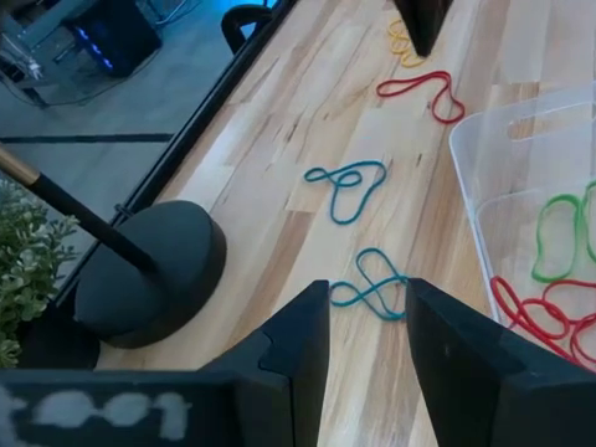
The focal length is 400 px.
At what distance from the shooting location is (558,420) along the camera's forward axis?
0.144 feet

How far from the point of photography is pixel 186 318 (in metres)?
0.36

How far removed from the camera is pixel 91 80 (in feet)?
10.67

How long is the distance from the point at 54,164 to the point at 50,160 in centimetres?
7.2

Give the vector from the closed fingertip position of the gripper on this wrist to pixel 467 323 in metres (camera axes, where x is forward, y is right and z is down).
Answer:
(-0.034, 0.012, -0.001)

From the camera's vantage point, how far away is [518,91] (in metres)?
0.37

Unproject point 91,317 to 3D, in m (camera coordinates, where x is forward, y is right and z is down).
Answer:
(0.378, -0.186, 0.085)

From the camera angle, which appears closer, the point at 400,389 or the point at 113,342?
the point at 400,389

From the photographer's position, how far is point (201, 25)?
3.20 m

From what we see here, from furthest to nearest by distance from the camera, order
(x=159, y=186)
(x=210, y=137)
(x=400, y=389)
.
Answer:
1. (x=210, y=137)
2. (x=159, y=186)
3. (x=400, y=389)

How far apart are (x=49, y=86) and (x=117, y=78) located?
51.3 centimetres

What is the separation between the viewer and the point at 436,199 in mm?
333

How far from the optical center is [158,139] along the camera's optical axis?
233.1 centimetres

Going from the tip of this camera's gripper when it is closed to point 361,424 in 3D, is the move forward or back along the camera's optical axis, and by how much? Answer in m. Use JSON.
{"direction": "forward", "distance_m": 0.144}

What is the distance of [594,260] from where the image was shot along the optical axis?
24.9 centimetres

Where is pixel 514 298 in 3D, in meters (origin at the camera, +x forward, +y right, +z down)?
(0.247, 0.140, 0.049)

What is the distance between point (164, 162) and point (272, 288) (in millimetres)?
256

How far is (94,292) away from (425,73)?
41.0 centimetres

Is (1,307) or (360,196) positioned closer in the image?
(1,307)

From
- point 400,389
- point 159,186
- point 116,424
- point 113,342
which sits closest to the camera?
point 116,424

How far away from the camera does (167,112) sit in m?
2.50

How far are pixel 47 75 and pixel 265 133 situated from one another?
324.3 cm

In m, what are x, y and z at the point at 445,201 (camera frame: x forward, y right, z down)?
(0.328, 0.124, -0.018)

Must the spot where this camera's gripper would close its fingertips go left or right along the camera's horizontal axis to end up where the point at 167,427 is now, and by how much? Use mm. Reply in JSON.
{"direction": "left", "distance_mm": 32}

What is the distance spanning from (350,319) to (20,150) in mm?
3396

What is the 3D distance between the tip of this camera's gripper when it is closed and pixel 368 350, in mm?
187

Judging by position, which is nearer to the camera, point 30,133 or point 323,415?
point 323,415
